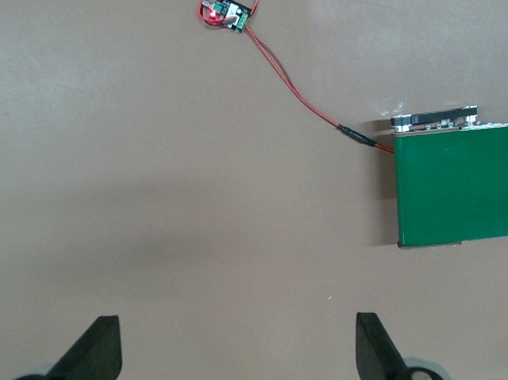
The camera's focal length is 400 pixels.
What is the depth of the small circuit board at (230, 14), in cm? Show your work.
True span ≈ 5.2 cm
Edge pixels: (212, 5), (246, 22)
Span in the image = sqrt((246 - 212)^2 + (22 - 5)^2) = 38 px
Depth = focal length * true span / span in the image = 400 * 5.2 / 38 = 54.7 cm
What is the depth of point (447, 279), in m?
0.62
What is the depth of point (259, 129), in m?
0.58
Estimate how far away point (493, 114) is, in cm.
56.8
